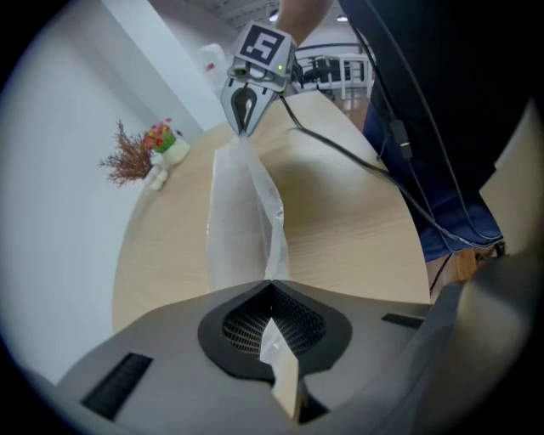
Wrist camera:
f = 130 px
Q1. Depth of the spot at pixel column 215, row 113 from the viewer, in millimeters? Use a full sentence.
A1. The spot at pixel column 215, row 113 lies at roughly 959 mm from the camera.

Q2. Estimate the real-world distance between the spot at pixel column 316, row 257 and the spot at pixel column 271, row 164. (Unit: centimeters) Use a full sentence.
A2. The vector from the spot at pixel column 316, row 257 to the spot at pixel column 271, row 164 has a length of 19.9 cm.

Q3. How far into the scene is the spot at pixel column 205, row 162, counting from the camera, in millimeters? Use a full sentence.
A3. In camera coordinates, the spot at pixel column 205, row 162 has a depth of 373 mm.

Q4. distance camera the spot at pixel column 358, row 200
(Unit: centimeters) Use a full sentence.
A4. The spot at pixel column 358, row 200 has a depth from the camera of 16.7 cm.

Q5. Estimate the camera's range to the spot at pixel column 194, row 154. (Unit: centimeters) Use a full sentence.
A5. The spot at pixel column 194, row 154 sits 44.8 cm from the camera.

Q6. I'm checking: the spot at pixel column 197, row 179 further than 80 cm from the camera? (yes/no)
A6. no

